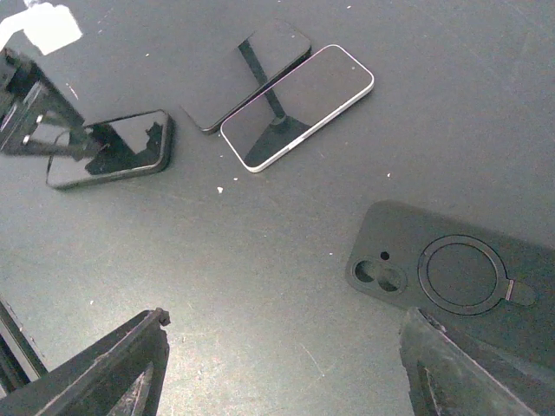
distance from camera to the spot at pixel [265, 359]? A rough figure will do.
about 26 cm
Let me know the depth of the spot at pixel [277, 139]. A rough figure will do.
about 32 cm
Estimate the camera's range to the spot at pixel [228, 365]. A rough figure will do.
about 27 cm
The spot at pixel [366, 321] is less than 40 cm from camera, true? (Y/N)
Y
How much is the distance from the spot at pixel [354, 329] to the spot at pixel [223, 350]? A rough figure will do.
about 11 cm
